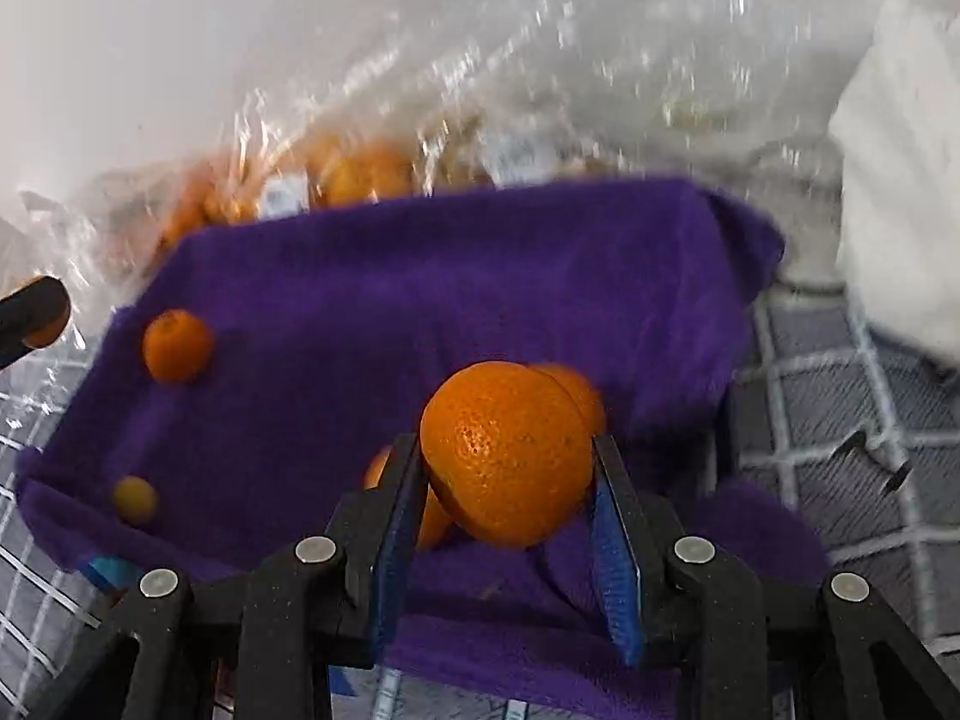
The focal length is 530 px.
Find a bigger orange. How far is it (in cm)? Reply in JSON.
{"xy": [501, 434], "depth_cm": 9.7}
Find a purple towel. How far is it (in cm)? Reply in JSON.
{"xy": [339, 317], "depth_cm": 27.0}
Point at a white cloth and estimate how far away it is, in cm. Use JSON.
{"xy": [955, 247], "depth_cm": 13.8}
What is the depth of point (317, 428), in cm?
22.1
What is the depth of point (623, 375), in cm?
20.1
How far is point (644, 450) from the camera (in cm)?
17.2
